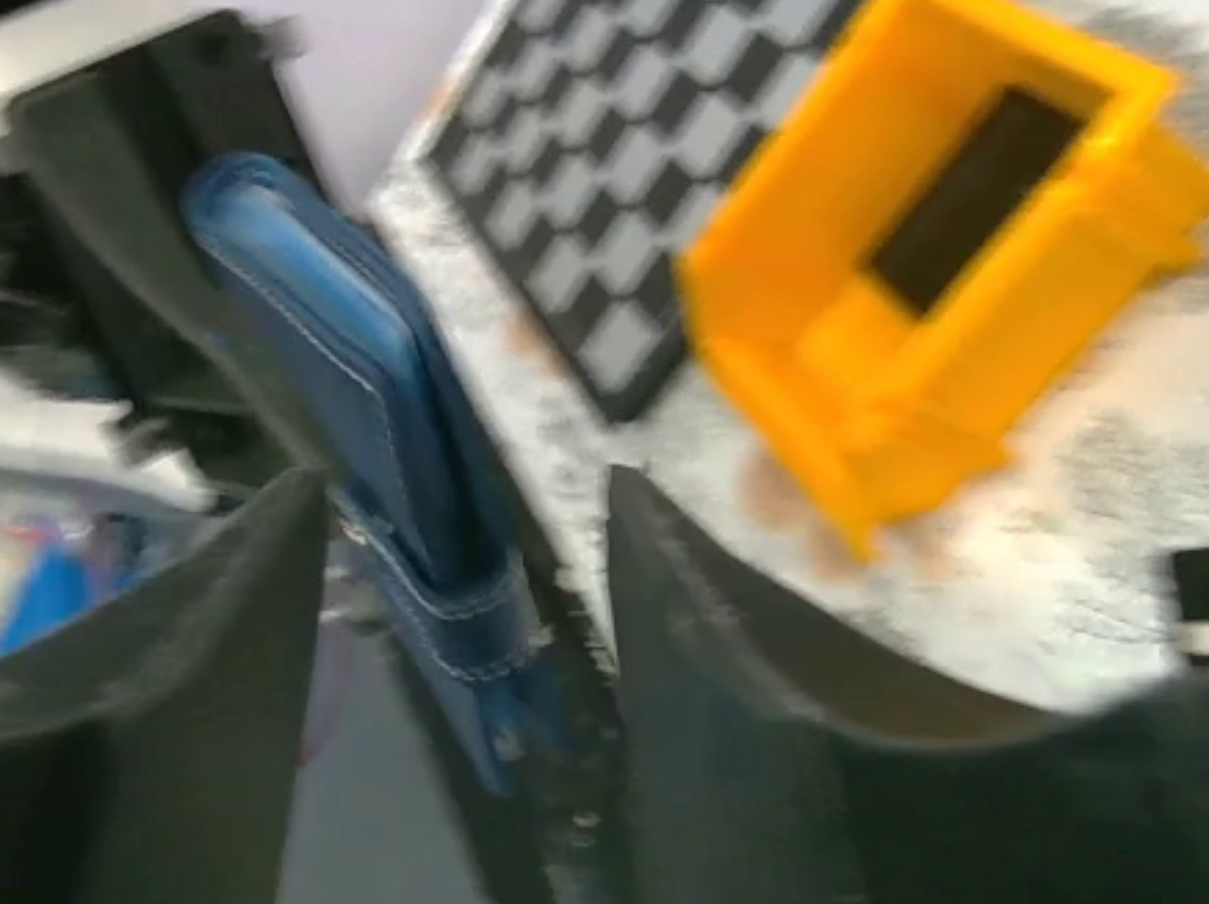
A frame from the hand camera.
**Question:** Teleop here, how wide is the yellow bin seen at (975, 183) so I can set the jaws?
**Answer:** 17.9 cm

